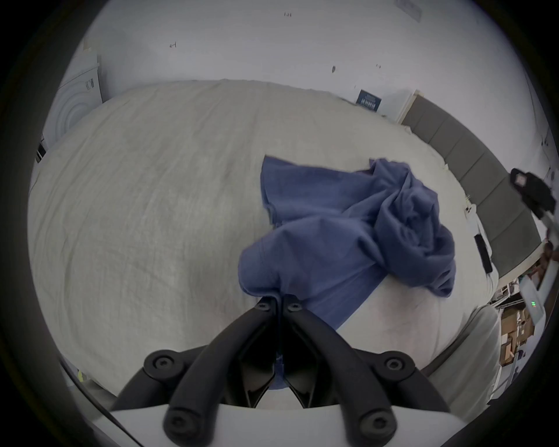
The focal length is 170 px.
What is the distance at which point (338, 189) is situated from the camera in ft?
0.75

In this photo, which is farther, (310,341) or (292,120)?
(292,120)

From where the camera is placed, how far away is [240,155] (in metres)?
0.24

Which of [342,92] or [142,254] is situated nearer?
[142,254]

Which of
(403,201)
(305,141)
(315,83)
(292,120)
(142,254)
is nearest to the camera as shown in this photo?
(142,254)

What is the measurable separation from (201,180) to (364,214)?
21.6 cm

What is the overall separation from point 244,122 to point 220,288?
31.6 cm

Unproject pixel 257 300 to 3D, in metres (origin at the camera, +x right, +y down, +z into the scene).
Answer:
(-0.020, 0.068, 0.137)

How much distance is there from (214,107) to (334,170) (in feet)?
1.10

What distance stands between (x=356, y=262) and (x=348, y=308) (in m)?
0.05

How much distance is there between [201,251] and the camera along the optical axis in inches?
5.90

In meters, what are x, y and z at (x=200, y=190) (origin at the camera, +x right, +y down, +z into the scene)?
(-0.099, -0.042, 0.187)

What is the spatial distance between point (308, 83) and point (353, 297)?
1113 millimetres

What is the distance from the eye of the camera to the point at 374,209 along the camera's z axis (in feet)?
0.65

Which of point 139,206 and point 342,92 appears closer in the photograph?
point 139,206

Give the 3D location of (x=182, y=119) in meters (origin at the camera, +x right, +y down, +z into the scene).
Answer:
(-0.213, -0.229, 0.274)

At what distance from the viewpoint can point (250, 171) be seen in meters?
0.22

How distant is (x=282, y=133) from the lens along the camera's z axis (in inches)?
11.73

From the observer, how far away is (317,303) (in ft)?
0.47

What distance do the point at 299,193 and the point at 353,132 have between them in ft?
1.12

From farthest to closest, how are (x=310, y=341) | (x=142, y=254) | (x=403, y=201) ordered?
1. (x=403, y=201)
2. (x=142, y=254)
3. (x=310, y=341)

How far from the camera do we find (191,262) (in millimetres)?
141

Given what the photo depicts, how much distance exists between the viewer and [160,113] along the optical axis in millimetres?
285
